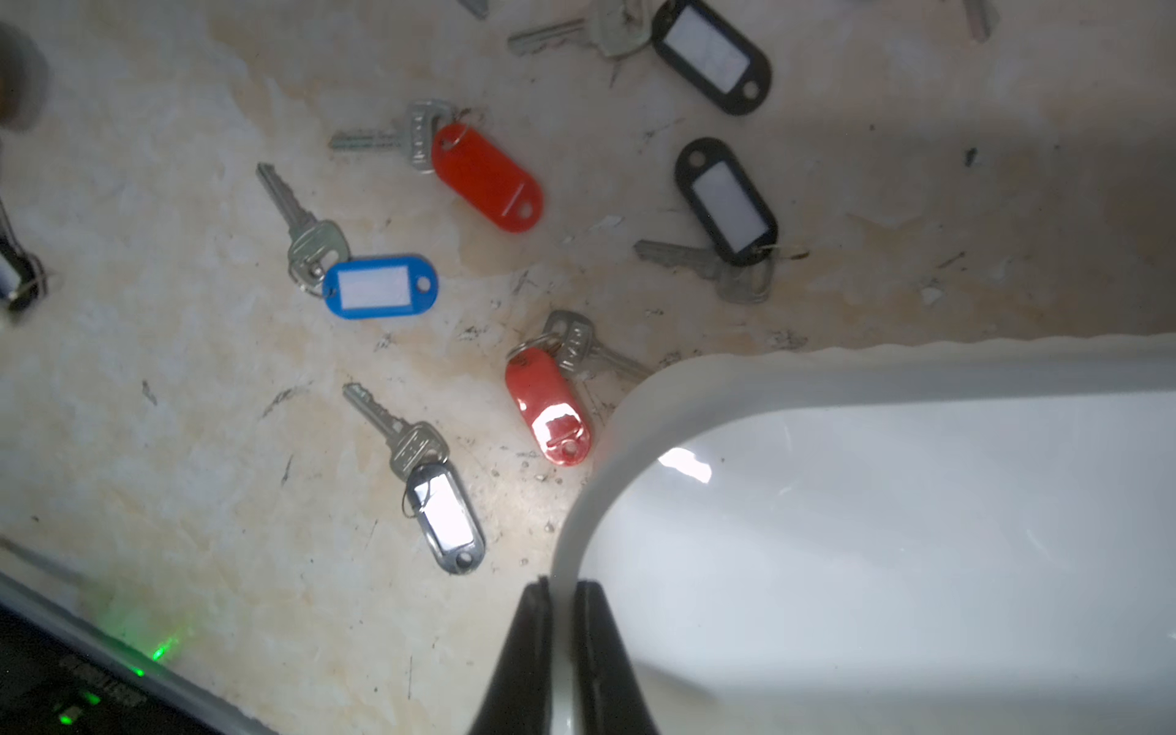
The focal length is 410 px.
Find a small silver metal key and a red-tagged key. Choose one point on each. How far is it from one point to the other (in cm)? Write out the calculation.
Small silver metal key: pixel (614, 26), depth ≈ 15.3 cm
Red-tagged key: pixel (471, 164), depth ≈ 15.9 cm
Difference across the image ≈ 7.1 cm
Depth difference = 15.9 - 15.3 = 0.6 cm
Total distance = sqrt(difference across the image^2 + depth difference^2) = sqrt(7.1^2 + 0.6^2) = 7.1 cm
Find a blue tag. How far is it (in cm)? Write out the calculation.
Position in the image: (377, 286)
Edges: (323, 291), (437, 283)
Size in the image = sqrt((437 - 323)^2 + (291 - 283)^2) = 114 px
True size ≈ 4.9 cm
Distance = focal length * true size / size in the image = 410 * 4.9 / 114 = 17.6 cm
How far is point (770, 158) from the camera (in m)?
0.153
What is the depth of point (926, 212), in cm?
15.0
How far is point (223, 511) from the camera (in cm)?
18.8
